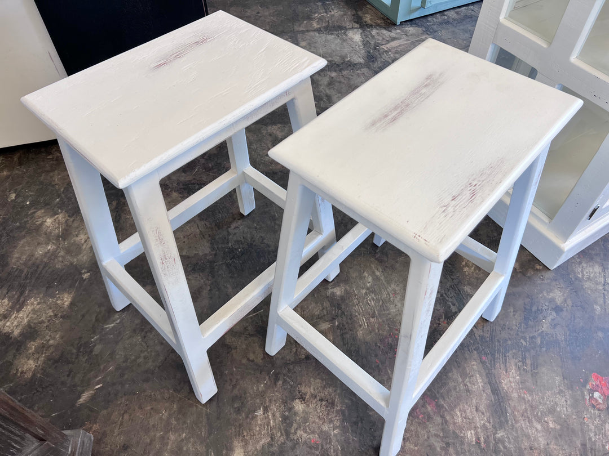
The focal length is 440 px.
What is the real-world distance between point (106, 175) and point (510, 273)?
3.57 feet

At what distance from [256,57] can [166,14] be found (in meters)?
1.17

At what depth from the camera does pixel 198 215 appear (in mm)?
1814

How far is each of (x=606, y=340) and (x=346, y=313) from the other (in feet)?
2.78

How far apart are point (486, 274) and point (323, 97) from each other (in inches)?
49.1

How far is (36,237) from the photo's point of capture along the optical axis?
5.66 ft

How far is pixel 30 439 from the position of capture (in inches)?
39.3

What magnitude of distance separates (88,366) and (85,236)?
0.57 m

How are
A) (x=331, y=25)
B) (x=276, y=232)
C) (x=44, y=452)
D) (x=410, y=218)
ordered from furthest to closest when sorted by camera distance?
1. (x=331, y=25)
2. (x=276, y=232)
3. (x=44, y=452)
4. (x=410, y=218)

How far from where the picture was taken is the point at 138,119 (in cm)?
88

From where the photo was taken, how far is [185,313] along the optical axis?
1.06 m

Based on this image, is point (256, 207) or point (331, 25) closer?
point (256, 207)

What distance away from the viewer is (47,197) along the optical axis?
6.15 feet

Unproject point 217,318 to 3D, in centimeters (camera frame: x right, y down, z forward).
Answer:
(-24, 25, 120)

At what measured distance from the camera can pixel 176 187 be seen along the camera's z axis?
6.31 feet

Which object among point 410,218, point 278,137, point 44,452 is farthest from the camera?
point 278,137

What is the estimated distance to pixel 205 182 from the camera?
1.93m

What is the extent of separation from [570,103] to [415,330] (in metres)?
0.56

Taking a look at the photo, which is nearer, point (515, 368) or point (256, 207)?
point (515, 368)

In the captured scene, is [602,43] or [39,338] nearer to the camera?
[602,43]

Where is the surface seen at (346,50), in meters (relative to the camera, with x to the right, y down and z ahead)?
(0.25, -1.07, 2.63)

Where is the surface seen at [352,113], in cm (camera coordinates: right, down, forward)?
(10, -23, 88)

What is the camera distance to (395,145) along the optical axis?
2.68 ft
